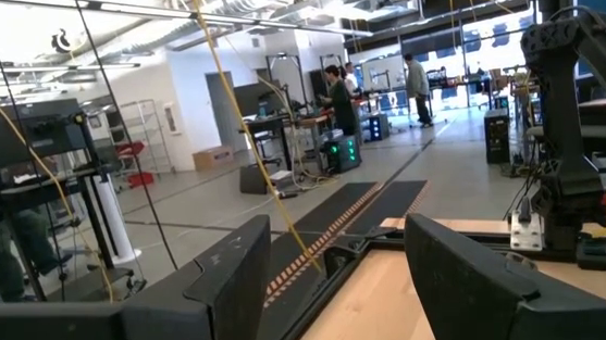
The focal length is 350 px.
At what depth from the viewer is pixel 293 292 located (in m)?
2.252

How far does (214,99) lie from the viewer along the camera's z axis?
6.418m

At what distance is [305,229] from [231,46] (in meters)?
3.713

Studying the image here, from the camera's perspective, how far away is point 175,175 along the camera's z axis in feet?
21.676

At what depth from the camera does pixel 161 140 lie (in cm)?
627.8

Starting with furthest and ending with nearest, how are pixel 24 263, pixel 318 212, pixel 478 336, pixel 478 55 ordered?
pixel 478 55, pixel 318 212, pixel 24 263, pixel 478 336

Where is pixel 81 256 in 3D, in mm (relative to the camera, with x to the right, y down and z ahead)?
(-1996, 783, 3146)

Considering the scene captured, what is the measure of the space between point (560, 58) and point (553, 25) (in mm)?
58

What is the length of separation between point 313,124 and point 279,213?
62.65 inches

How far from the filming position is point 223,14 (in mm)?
5309

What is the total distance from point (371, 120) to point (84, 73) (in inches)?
181.89

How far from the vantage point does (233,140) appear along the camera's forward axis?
6526 millimetres

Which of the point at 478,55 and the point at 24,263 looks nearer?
the point at 24,263

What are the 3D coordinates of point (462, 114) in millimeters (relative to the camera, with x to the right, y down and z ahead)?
(2531, -878, 5552)

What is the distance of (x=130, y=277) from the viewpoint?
2770 millimetres

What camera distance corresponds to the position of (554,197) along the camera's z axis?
1.955 ft

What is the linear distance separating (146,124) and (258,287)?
22.162 feet

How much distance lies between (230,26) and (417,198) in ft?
13.362

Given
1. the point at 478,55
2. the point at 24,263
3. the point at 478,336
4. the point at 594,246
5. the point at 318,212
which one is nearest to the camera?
the point at 478,336

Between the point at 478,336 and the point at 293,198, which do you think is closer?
the point at 478,336

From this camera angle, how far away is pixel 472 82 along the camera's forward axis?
522.9 centimetres

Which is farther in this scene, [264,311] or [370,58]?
[370,58]

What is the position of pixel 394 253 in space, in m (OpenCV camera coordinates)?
(0.199, 0.182, 0.763)
